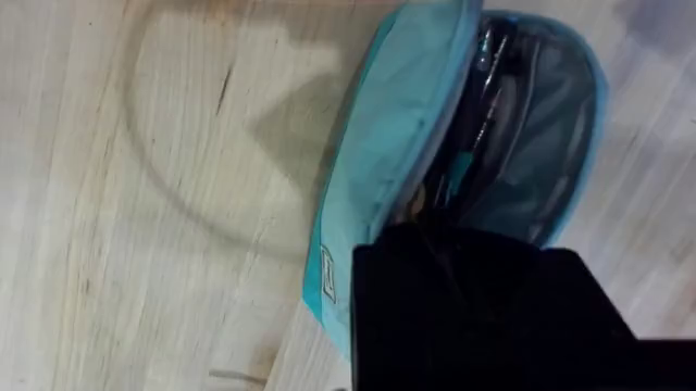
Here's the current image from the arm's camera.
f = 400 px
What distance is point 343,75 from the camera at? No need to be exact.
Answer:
I'd estimate 251 mm.
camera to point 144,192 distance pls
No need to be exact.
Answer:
About 266 mm.
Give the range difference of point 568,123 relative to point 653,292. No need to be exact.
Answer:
Estimated -111 mm.
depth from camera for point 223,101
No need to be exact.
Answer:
Somewhere near 252 mm.
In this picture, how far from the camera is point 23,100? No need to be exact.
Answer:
It's 244 mm away.
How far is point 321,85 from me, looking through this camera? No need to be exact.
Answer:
Roughly 252 mm from the viewpoint.
